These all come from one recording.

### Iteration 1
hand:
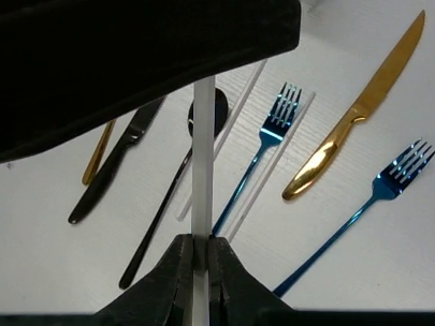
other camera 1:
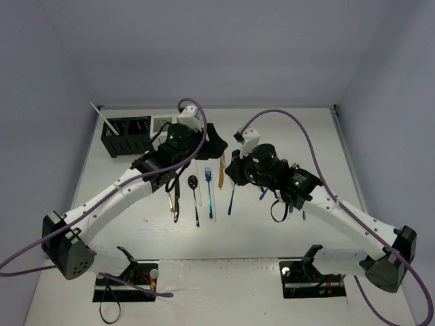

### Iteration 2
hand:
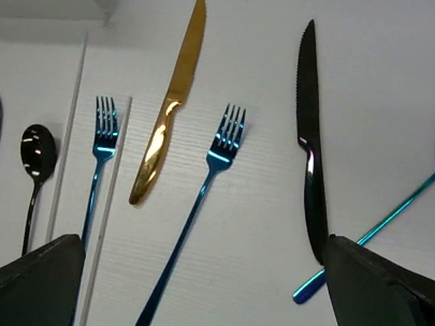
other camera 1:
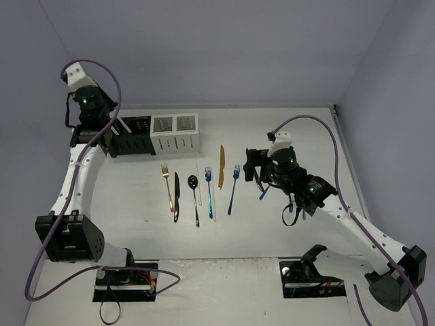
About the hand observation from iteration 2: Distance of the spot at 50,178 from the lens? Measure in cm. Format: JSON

{"estimate_cm": 39.6}

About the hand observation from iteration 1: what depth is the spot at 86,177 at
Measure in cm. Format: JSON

{"estimate_cm": 42.6}

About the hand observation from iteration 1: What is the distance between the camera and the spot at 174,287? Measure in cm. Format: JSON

{"estimate_cm": 9.3}

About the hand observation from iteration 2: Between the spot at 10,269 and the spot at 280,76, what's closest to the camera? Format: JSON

{"estimate": "spot at 10,269"}

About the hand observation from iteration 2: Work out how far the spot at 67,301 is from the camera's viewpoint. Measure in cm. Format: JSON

{"estimate_cm": 13.1}

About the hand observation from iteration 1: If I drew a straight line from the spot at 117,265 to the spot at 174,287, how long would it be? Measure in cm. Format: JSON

{"estimate_cm": 32.4}

